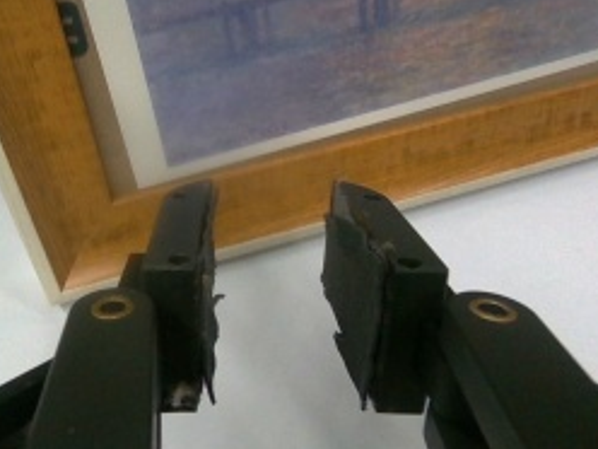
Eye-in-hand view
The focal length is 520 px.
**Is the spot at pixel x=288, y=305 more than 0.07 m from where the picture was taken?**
yep

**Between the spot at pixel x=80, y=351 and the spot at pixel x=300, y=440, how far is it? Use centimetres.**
About 10.7 cm, straight-line.

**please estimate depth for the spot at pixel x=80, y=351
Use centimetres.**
It's about 6.0 cm away.

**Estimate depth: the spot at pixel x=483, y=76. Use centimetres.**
Roughly 19.0 cm from the viewpoint.

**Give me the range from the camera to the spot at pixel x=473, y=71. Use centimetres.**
It's about 18.8 cm away.

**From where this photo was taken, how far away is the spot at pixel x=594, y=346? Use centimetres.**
Around 18.0 cm.

